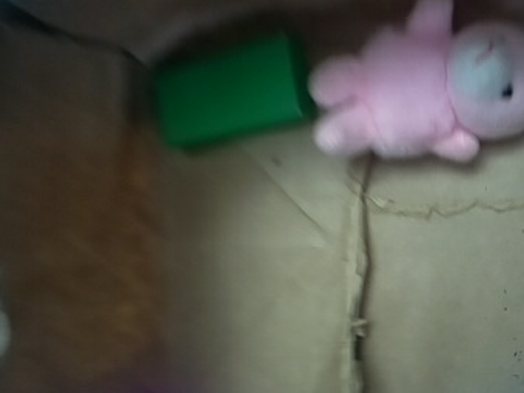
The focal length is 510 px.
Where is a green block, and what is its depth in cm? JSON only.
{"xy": [244, 90], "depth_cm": 19.5}
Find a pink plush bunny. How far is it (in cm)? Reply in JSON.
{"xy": [429, 88], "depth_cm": 16.7}
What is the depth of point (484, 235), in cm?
20.3
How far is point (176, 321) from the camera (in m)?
0.236
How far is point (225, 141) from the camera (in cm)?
21.8
